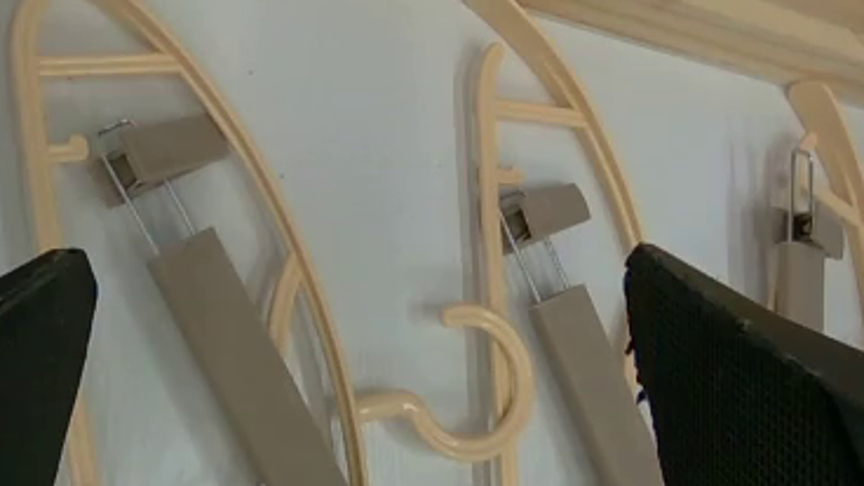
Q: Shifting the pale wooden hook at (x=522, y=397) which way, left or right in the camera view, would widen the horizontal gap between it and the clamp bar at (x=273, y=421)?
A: right
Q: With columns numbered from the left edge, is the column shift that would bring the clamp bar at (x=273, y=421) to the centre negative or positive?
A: positive
